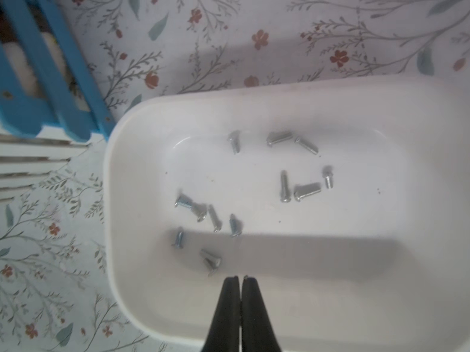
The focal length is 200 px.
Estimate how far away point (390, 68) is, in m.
0.174
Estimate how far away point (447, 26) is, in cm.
16.5
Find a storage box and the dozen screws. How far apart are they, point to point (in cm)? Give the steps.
Storage box: pixel (459, 202), depth ≈ 12.5 cm
Dozen screws: pixel (306, 191), depth ≈ 18.4 cm
Gap in the image plane ≈ 7.6 cm
Depth gap = 18.4 − 12.5 = 5.9 cm
Distance = √(gap in the image plane² + depth gap²) = √(7.6² + 5.9²) = 9.6 cm
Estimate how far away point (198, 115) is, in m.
0.167
